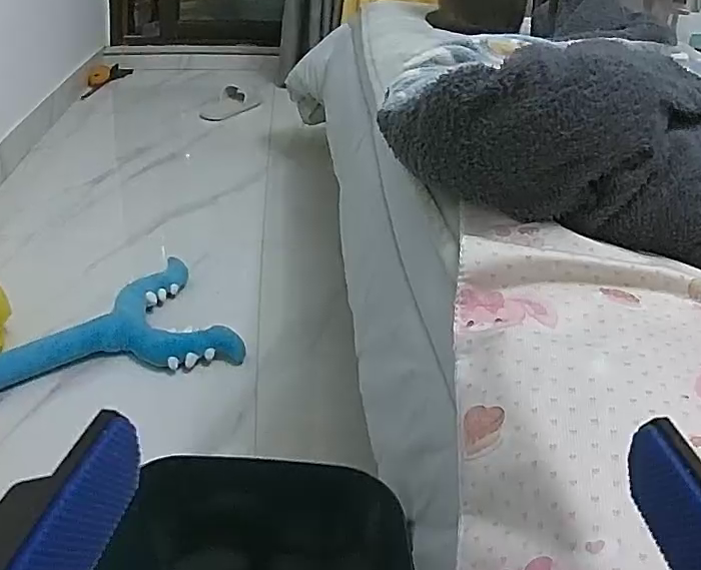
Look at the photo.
farther target (pixel (578,253), pixel (700,417)): pixel (578,253)
measured depth of pixel (189,514): 485 mm
sensor-to-pixel (507,104) distance: 416 mm
more distant of pixel (358,560) / pixel (296,176): pixel (296,176)
camera-to-pixel (657,500) distance: 98 mm
straight-line distance pixel (578,253) to pixel (358,560): 325 mm
